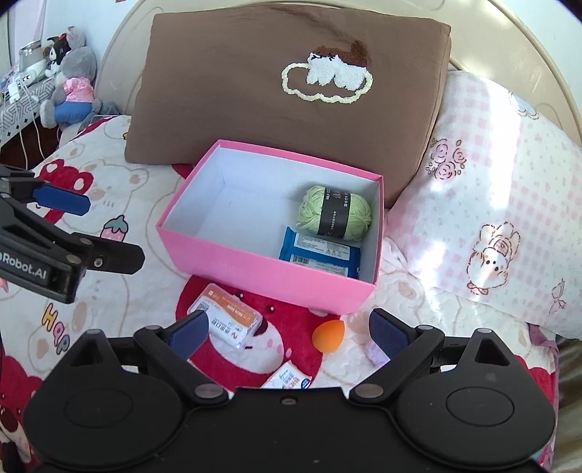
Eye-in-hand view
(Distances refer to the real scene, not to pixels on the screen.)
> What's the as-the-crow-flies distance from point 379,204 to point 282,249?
Around 16.4 centimeters.
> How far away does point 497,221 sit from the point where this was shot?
Around 35.7 centimeters.
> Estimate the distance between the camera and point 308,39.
Around 35.5 centimeters.
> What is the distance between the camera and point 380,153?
Around 41.5 centimeters.
